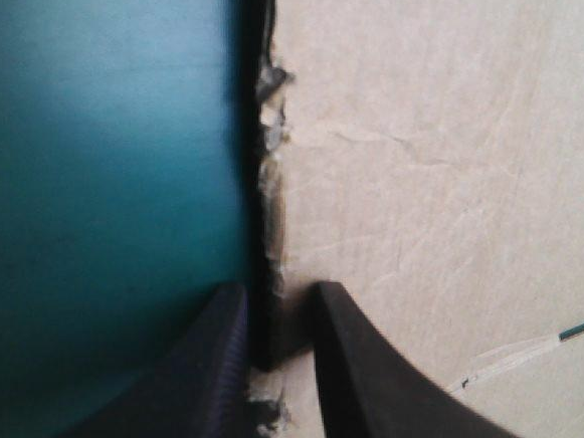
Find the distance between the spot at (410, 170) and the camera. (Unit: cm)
12.7 cm.
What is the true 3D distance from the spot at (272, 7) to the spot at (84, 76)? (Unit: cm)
3.6 cm.
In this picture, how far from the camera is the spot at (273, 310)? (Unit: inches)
4.7 in.
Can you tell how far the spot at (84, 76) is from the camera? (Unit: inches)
3.3 in.
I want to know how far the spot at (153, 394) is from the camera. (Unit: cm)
7.3 cm.
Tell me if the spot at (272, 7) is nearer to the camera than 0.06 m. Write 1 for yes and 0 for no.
0
